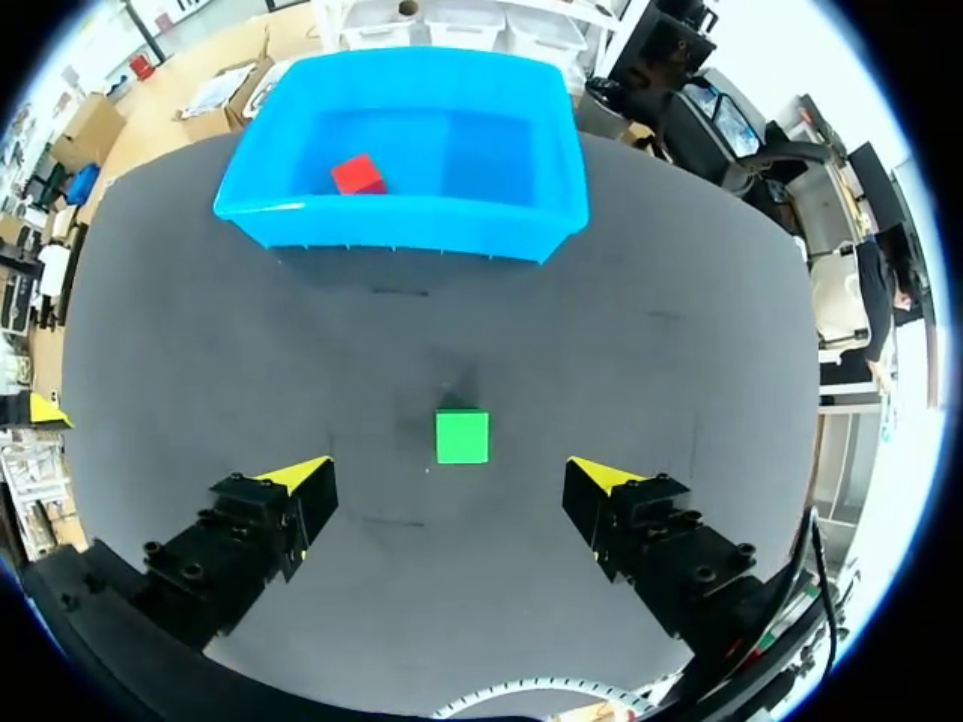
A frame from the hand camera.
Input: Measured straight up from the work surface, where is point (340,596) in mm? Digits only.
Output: 0
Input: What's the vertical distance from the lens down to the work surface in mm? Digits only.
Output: 204
